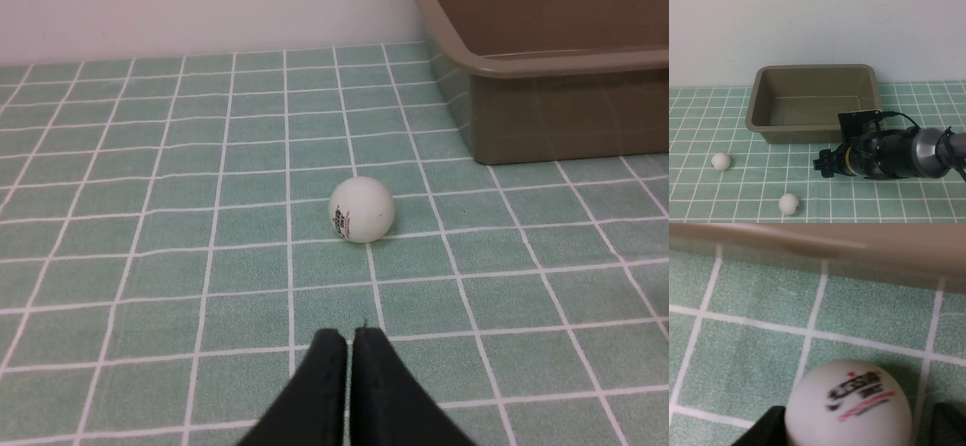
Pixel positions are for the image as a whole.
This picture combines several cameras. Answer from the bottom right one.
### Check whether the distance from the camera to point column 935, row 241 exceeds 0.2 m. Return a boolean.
False

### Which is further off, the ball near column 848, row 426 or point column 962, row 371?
The farther one is point column 962, row 371.

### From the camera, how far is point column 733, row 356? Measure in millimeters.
Approximately 147 mm.

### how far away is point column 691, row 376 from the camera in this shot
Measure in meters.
Point column 691, row 376 sits about 0.148 m away.

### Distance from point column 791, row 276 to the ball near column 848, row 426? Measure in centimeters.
About 8.0 cm.

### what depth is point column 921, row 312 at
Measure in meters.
0.137 m from the camera.

